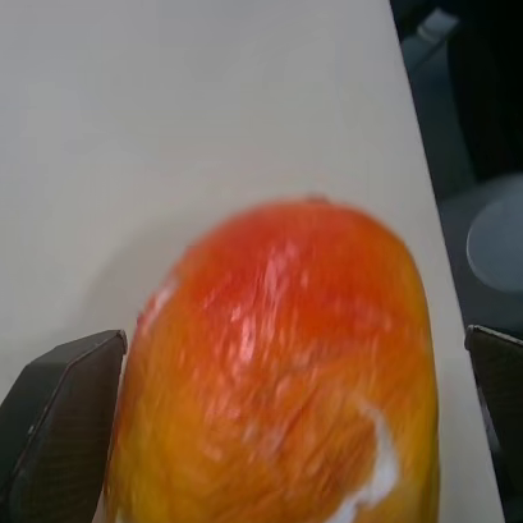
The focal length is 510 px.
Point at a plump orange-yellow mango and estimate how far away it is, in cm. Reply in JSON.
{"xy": [273, 473], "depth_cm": 6.6}
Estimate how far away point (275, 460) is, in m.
0.067
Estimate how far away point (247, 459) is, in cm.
6.7
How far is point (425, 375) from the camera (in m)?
0.076
